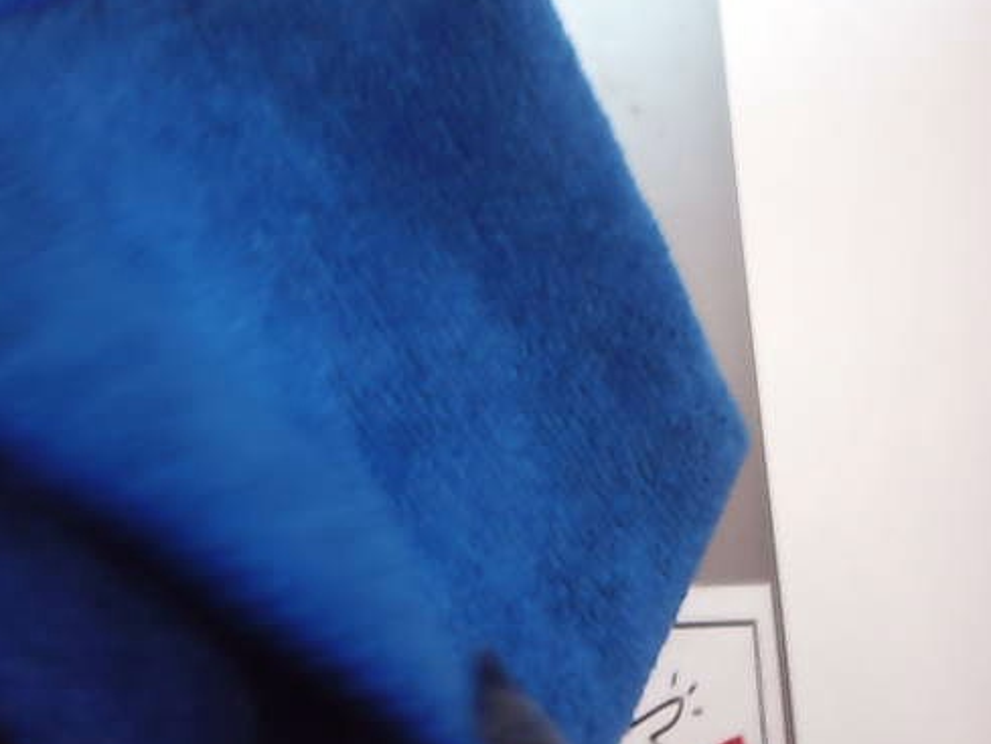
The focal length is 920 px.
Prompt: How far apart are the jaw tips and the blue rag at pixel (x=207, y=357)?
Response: 43 mm

